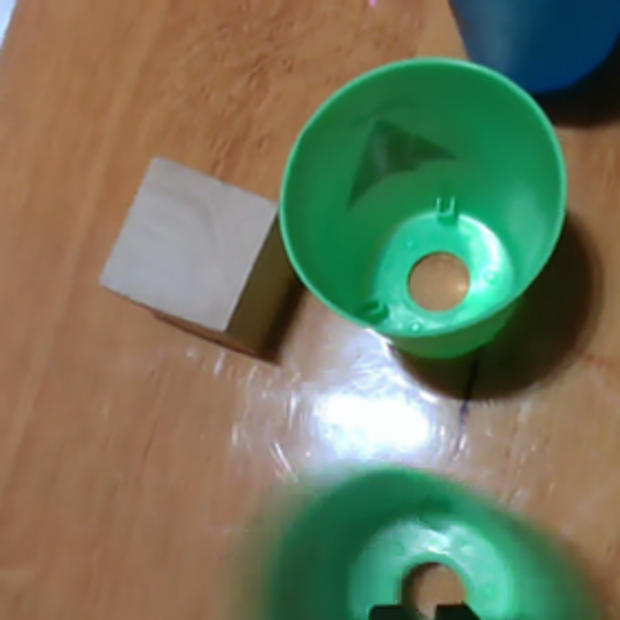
[request] I'd like to know the width of the small wooden cube.
(a) 2.6 in
(b) 1.7 in
(c) 1.1 in
(d) 3.9 in
[reply] a
